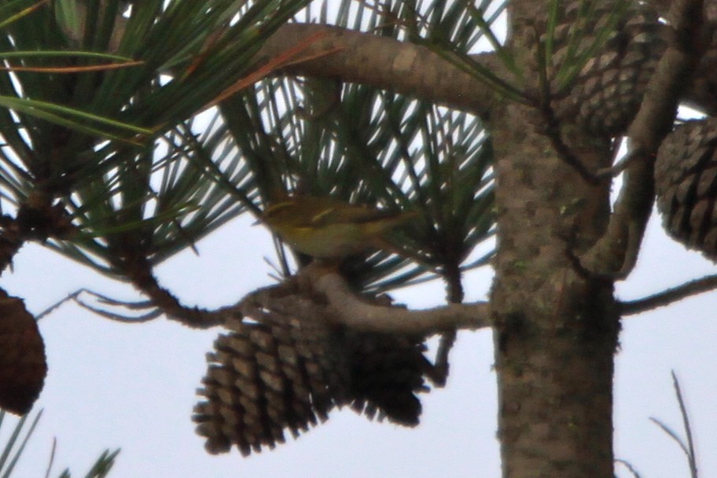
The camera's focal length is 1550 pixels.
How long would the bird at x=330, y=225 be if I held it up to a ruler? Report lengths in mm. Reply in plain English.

Tip to tip, the bird at x=330, y=225 measures about 100 millimetres.

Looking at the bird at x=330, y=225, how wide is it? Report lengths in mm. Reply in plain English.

The breadth of the bird at x=330, y=225 is about 40 millimetres.

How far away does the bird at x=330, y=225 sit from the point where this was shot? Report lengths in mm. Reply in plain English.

The camera's distance to the bird at x=330, y=225 comes out to 979 millimetres.

